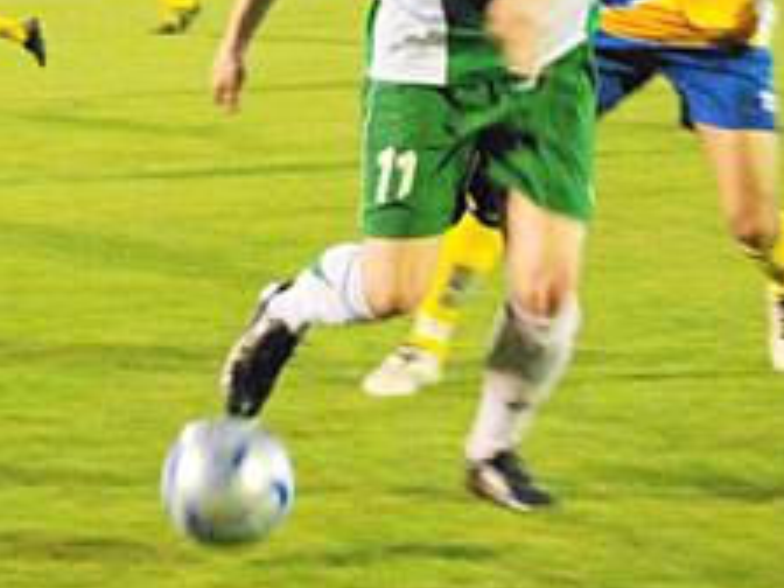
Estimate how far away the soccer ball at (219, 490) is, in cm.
628.5
